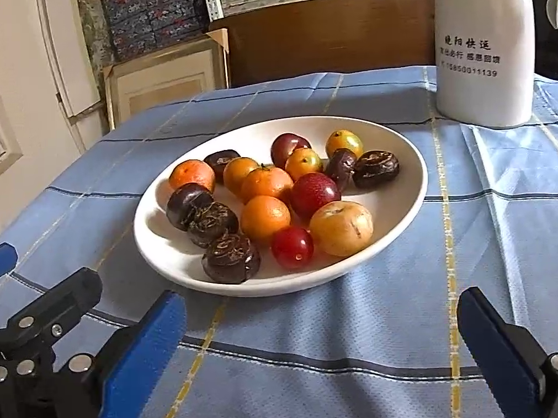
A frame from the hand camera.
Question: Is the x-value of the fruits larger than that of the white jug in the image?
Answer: No

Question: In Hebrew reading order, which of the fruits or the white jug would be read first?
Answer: The white jug

